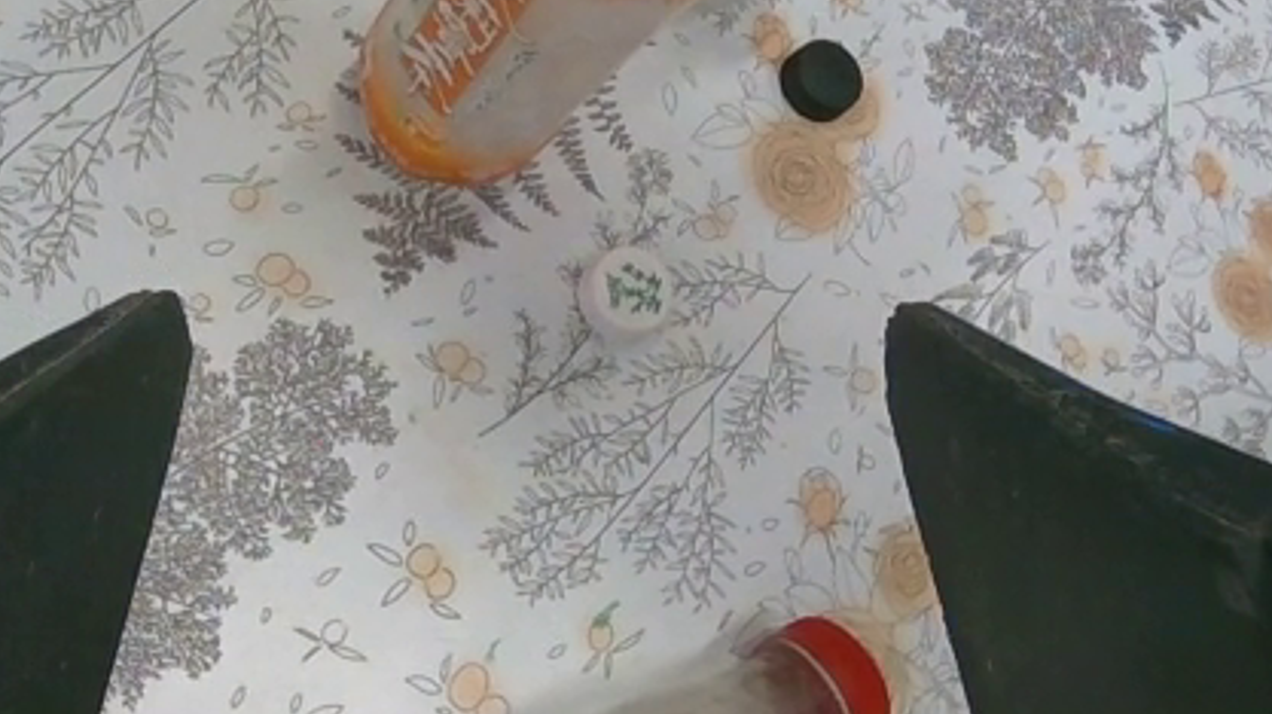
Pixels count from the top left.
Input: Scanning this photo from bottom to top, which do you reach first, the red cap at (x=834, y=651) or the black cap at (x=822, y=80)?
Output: The red cap.
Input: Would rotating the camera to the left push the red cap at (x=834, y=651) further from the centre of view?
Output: Yes.
